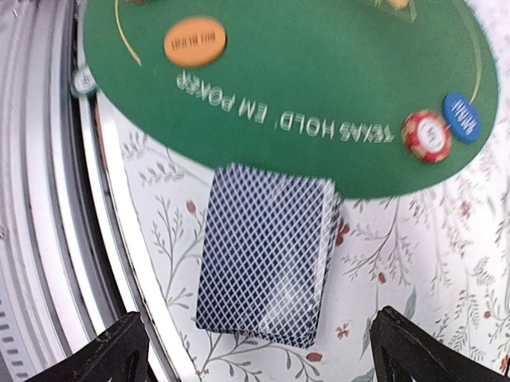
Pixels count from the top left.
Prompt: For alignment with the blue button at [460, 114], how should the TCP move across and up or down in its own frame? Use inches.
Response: right: 7.2 / up: 2.6

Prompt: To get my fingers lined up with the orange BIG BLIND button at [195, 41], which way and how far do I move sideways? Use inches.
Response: left: 1.9

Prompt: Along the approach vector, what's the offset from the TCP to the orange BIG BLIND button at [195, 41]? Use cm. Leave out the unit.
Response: 15.4

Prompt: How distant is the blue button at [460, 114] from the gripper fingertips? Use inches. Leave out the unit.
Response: 9.4

